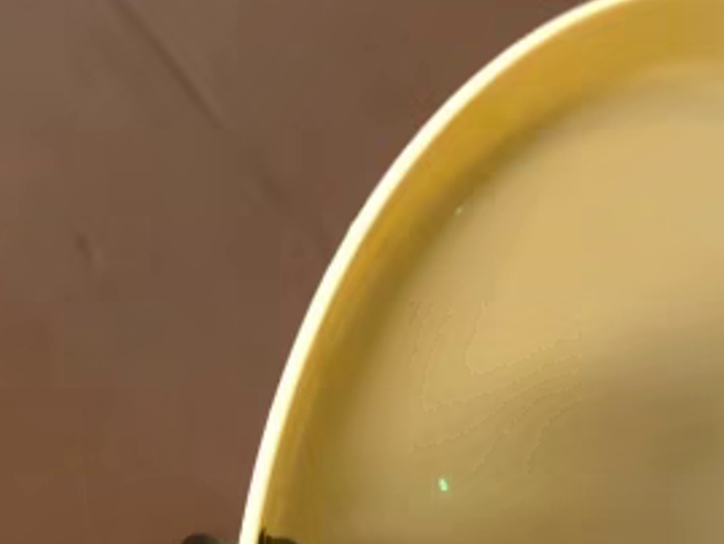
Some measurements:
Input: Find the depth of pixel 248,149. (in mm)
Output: about 448 mm
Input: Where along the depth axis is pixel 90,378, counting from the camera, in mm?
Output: about 508 mm
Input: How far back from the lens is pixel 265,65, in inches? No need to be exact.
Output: about 17 in
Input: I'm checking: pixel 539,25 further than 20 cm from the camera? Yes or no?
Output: yes
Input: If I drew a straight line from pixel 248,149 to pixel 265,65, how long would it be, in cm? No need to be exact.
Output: about 4 cm
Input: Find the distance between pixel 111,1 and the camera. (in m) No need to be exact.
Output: about 0.39 m
